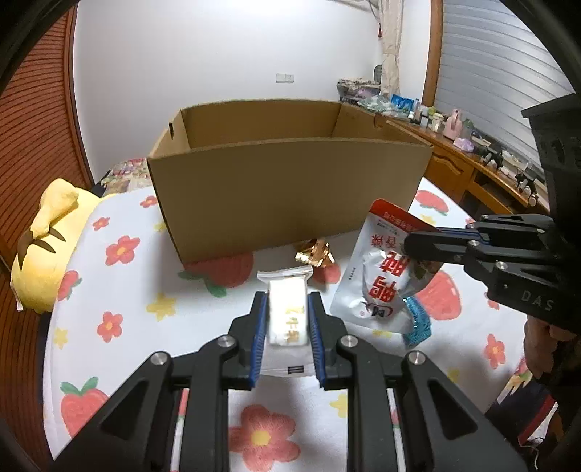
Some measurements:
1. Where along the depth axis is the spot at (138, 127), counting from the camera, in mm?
approx. 1444 millimeters
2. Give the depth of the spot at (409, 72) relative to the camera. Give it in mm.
approx. 1367 millimeters
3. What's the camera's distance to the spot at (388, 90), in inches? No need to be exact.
approx. 61 inches
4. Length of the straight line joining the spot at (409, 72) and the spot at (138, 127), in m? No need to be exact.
approx. 2.49 meters
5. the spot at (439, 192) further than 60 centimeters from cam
no
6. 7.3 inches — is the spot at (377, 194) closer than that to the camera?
no
